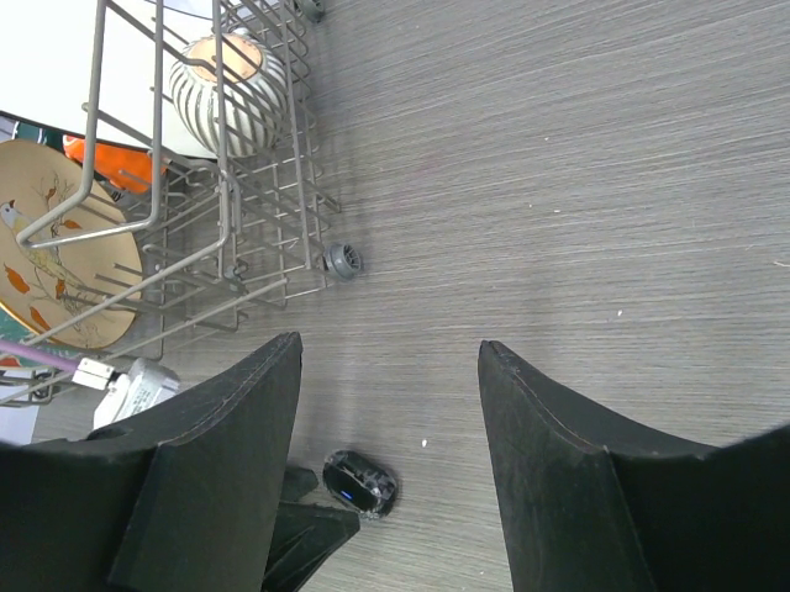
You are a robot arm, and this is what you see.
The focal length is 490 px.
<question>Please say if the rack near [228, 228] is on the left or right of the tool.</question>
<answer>Left.</answer>
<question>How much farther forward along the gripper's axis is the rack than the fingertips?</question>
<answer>0.139 m.</answer>
